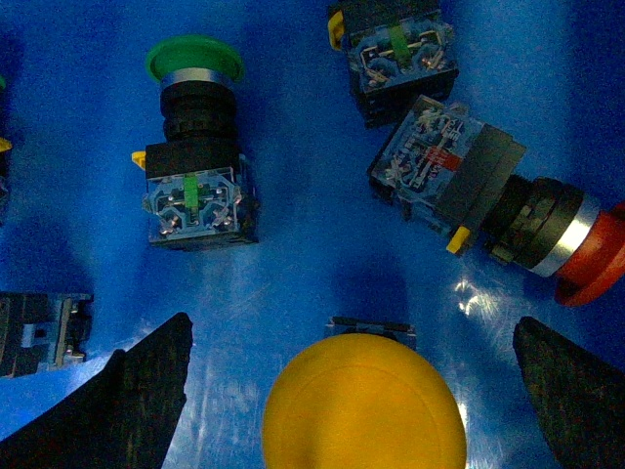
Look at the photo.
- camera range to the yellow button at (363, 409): 7.1 centimeters
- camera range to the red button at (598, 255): 10.9 centimeters
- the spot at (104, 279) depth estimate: 16.9 centimeters
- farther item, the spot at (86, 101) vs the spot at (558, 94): The spot at (86, 101)
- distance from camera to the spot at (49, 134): 18.7 centimeters
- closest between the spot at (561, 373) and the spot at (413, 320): The spot at (561, 373)
